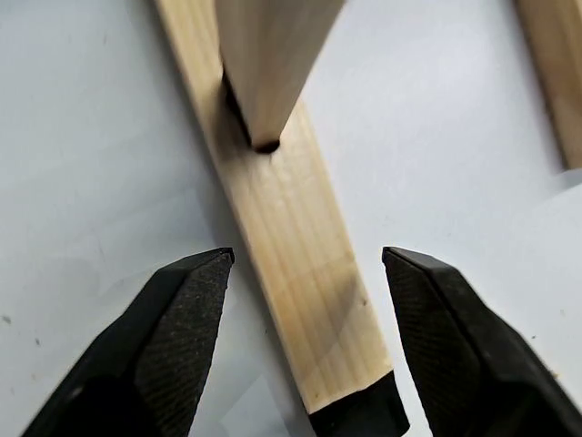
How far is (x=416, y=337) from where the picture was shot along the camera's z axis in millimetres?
75

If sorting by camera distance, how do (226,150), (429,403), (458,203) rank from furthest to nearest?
(458,203), (226,150), (429,403)

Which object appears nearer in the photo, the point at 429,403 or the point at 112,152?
the point at 429,403

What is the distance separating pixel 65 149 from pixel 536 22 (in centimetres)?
21.2

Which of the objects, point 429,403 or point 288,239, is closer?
point 429,403

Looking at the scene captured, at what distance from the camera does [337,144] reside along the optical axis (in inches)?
4.54

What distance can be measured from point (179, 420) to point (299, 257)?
0.06m

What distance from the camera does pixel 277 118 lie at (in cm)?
6.2

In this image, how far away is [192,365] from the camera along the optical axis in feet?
0.23

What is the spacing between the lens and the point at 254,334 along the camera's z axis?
0.11m

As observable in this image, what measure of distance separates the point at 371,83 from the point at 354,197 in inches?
2.00

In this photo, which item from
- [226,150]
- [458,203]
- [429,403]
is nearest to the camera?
[429,403]

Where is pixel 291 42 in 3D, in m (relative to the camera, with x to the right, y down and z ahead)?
(-0.001, -0.026, 0.037)

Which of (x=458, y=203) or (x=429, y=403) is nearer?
(x=429, y=403)

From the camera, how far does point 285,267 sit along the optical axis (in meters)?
0.10

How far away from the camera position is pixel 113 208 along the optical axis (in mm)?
103

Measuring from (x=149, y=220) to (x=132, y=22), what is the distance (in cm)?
7.5

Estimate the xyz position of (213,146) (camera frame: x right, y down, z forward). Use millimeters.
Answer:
(-31, -32, 98)

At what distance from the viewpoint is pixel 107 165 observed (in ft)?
0.34

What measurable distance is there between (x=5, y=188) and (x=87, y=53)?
0.06 m

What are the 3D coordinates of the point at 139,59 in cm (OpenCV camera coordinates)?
(-6.0, -6.6, 10.4)

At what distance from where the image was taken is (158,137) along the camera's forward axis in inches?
4.12

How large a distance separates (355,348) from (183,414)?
65mm
